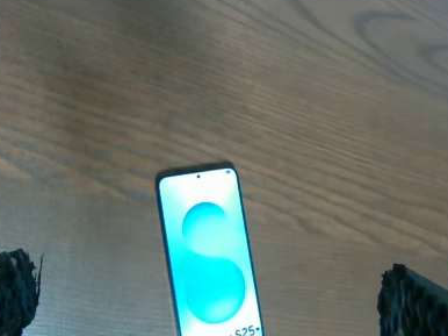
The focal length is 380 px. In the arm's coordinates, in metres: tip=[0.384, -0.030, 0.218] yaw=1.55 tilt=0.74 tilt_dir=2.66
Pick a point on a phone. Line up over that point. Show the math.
Phone: pixel (199, 191)
Going straight down, the gripper lands at: (100, 248)
Offset right in the image ~ 0.079 m
Offset up in the image ~ 0.047 m
Image right, in the arm's axes = (cos(yaw), sin(yaw)) = (cos(1.55), sin(1.55)) = (0.021, 1.000)
Image up, in the arm's axes = (-sin(yaw), cos(yaw)) = (-1.000, 0.021)
Move = offset right * image right + offset up * image up = 0.079 * (0.021, 1.000) + 0.047 * (-1.000, 0.021) = (-0.045, 0.080) m
Goal = tip + move = (0.384, -0.030) + (-0.045, 0.080) = (0.339, 0.050) m
Distance to move = sqrt((-0.045)**2 + 0.080**2) = 0.092 m
Lined up before moving (within 0.02 m)? 0.092 >= 0.02, so no
